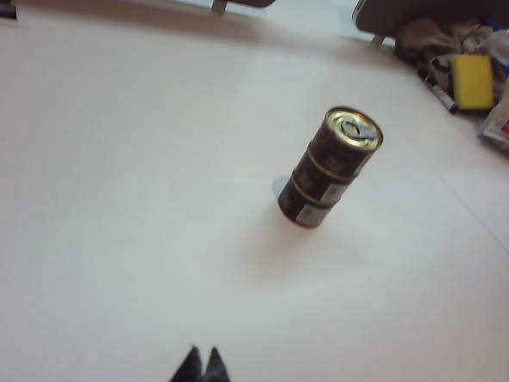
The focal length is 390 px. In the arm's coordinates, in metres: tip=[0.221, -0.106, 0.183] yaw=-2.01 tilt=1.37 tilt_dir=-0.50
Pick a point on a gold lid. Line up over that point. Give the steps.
Gold lid: at (353, 128)
Where the gripper would land: below the image
Gap right in the image ~ 0.120 m
Gap up in the image ~ 0.252 m
Image right, in the arm's axes = (cos(yaw), sin(yaw)) = (cos(-2.01), sin(-2.01)) = (-0.425, -0.905)
Image up, in the arm's axes = (-sin(yaw), cos(yaw)) = (0.905, -0.425)
Move = gap right * image right + gap up * image up = 0.120 * (-0.425, -0.905) + 0.252 * (0.905, -0.425) = (0.177, -0.216) m
New position = tip + move = (0.221, -0.106) + (0.177, -0.216) = (0.398, -0.322) m
Length of the move = sqrt(0.177**2 + (-0.216)**2) = 0.279 m
Lined up before moving (within 0.02 m)? 0.279 >= 0.02, so no
